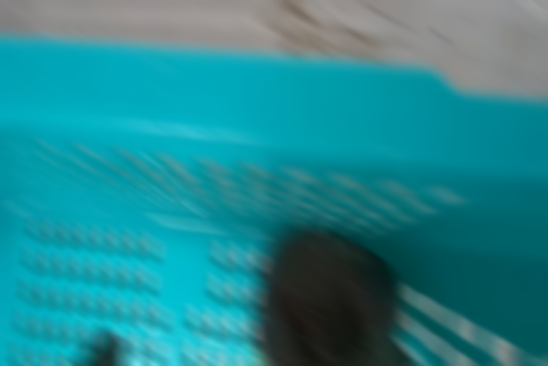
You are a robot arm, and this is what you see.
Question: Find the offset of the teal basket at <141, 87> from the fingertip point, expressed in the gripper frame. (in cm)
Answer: left 1.8, up 7.2, back 0.2

